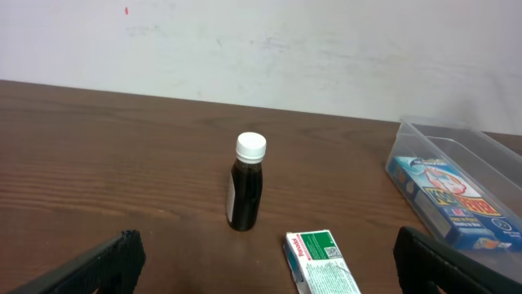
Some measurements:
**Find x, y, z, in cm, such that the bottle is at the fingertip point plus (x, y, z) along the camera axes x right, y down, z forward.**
(-1.6, 0.4, 18.0)

